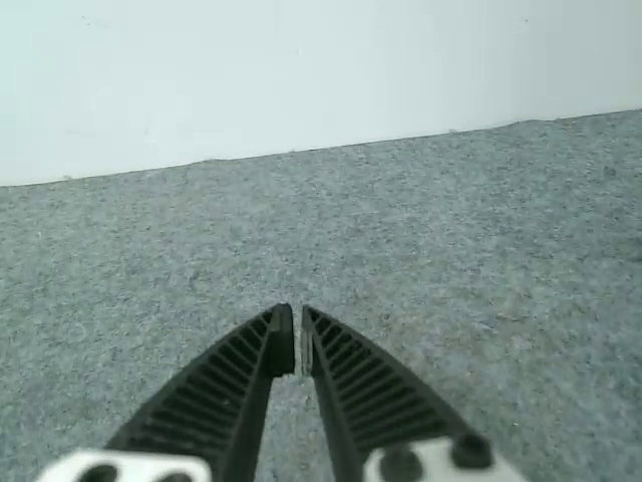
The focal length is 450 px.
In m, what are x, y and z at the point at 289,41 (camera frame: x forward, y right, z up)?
(0.515, -0.033, 0.226)

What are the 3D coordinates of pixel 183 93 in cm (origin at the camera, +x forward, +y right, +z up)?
(53.7, -16.0, 17.5)

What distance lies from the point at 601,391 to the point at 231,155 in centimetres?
46.7

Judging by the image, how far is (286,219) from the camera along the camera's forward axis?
48.2 cm

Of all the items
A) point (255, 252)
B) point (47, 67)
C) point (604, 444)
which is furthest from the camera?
point (47, 67)

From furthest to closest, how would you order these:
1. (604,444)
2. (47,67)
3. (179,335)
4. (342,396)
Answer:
(47,67) → (179,335) → (604,444) → (342,396)

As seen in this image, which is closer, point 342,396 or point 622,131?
point 342,396

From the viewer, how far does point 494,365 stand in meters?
0.332

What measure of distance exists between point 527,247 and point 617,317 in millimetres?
96

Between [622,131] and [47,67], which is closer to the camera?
[47,67]

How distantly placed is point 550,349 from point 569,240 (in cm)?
13.6

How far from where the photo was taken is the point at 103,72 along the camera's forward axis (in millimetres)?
512

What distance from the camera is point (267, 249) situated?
44.7cm

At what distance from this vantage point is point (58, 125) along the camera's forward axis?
541 mm

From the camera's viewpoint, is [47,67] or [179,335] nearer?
[179,335]

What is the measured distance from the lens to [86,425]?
318 mm

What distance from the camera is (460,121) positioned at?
1.949ft

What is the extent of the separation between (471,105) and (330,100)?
0.602 feet

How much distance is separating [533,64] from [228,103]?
0.377 meters

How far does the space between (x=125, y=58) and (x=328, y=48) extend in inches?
8.94

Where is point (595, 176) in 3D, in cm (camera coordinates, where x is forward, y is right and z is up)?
(50.0, 30.4, 7.2)

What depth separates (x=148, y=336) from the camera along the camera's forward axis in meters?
0.374

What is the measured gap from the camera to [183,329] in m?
0.377
